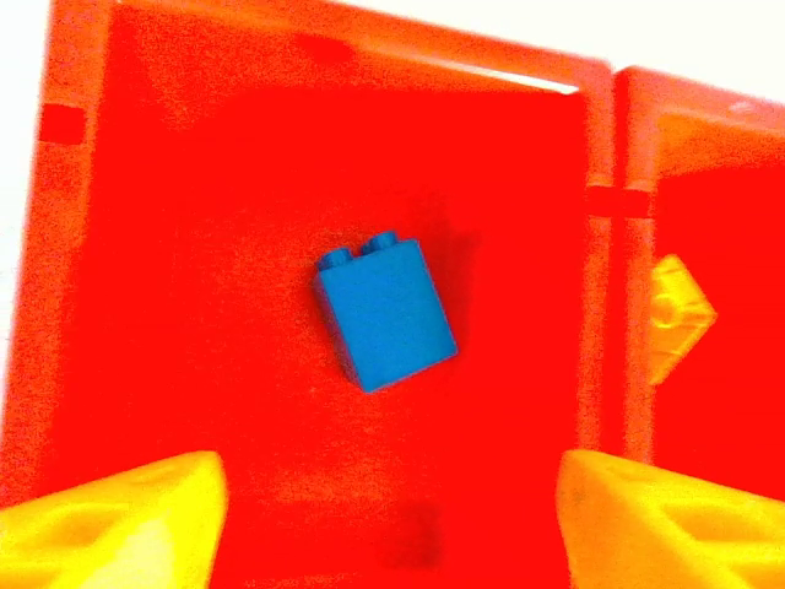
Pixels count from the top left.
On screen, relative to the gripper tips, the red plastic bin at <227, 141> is higher.
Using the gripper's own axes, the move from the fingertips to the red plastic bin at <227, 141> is 5.0 cm left, 5.0 cm up and 8.8 cm forward.
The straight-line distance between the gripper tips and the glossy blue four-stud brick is 6.2 cm.
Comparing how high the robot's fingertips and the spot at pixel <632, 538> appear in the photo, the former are higher.
